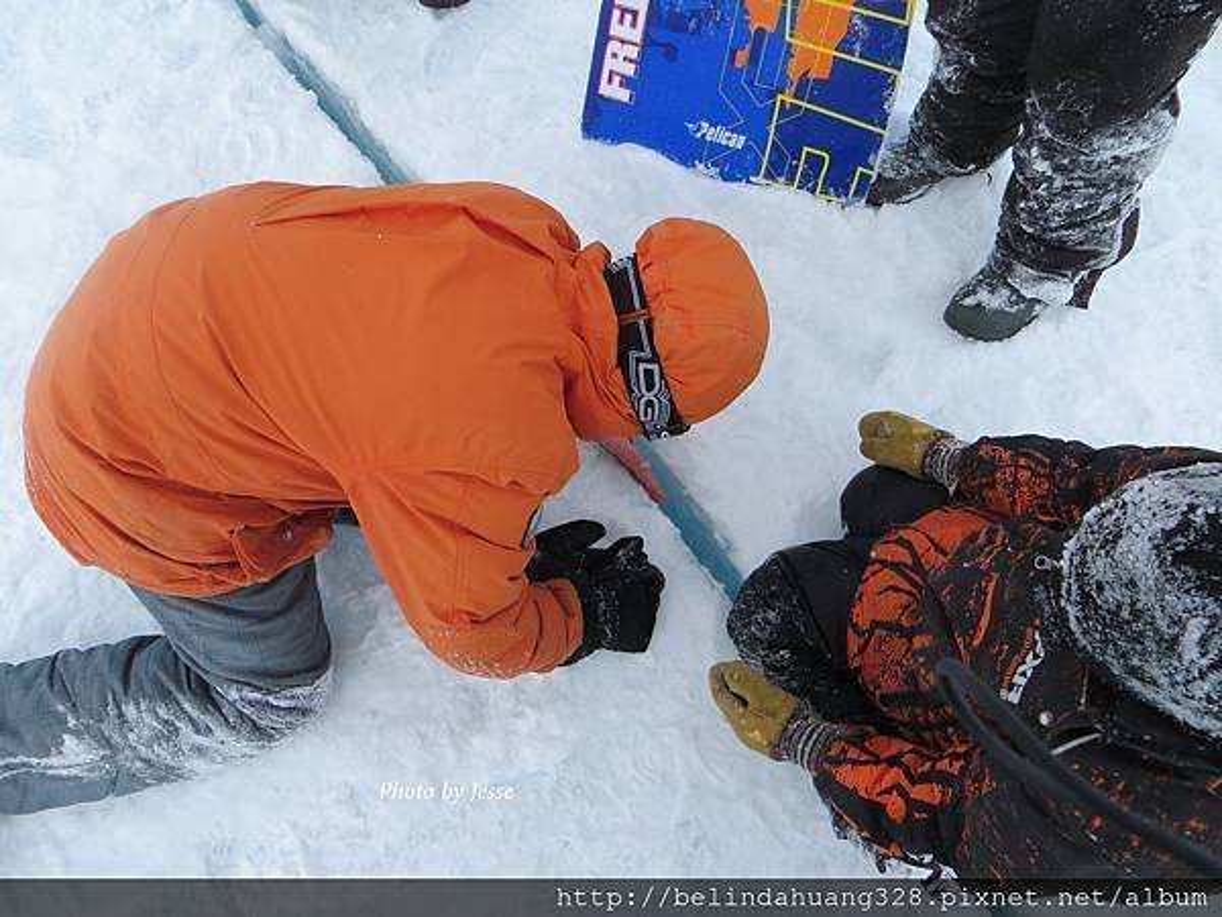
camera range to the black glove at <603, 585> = 6.4 feet
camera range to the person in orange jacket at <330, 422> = 5.0 feet
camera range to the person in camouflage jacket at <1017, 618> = 4.8 feet
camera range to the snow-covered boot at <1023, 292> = 6.6 feet
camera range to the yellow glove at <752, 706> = 6.0 feet
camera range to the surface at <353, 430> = 5.0 feet
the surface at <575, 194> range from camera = 7.4 feet
